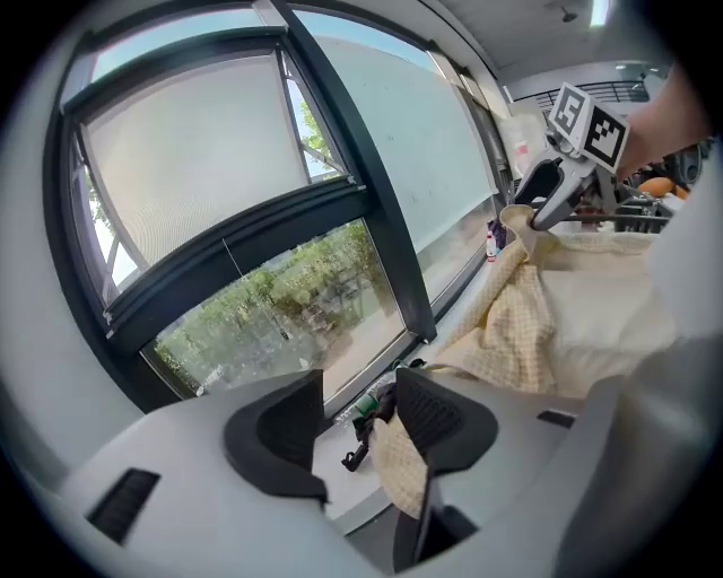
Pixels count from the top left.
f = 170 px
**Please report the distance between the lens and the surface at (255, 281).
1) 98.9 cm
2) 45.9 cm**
2

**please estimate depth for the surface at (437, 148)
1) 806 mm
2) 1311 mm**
1

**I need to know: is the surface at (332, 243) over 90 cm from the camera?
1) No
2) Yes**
1

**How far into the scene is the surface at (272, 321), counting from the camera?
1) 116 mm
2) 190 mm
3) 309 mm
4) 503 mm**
4

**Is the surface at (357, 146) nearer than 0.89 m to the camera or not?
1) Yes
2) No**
1

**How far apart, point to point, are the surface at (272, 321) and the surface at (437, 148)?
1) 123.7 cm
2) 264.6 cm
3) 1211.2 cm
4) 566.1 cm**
1

